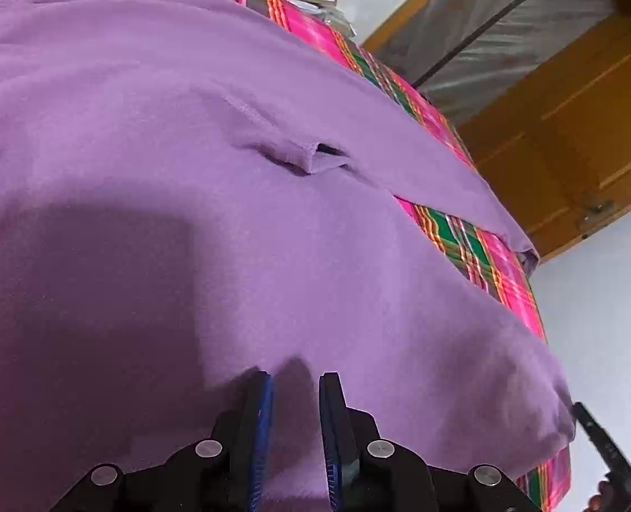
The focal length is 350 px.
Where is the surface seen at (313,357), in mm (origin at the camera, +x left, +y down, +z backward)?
(1, 44, -144)

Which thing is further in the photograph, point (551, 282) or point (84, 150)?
point (551, 282)

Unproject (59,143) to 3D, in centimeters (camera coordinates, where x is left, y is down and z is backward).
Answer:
(10.7, -5.1, -11.0)

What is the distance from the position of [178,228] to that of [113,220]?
27 millimetres

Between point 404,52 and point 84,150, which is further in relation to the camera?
point 404,52

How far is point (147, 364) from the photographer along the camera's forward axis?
101mm

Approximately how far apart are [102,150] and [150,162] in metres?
0.02

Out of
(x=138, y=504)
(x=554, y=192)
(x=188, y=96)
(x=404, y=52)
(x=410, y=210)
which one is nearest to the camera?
(x=138, y=504)

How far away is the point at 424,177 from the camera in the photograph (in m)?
0.33

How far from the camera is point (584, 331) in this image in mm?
1028

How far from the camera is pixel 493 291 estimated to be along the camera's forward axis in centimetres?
33.0

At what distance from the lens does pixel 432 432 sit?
6.62 inches

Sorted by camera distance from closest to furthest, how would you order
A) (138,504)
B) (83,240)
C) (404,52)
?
(138,504), (83,240), (404,52)

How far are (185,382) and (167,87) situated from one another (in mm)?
150

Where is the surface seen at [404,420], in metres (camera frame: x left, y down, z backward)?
(-0.048, 0.086, -0.161)

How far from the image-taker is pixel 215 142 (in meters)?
0.16

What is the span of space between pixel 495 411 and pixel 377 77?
1.596 ft

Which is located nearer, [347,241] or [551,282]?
[347,241]

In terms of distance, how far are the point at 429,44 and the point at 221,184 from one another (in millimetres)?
1780

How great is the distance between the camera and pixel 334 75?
31.4 centimetres

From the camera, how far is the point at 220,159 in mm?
161

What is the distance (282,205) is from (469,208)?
0.972ft

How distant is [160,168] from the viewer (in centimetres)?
13.7
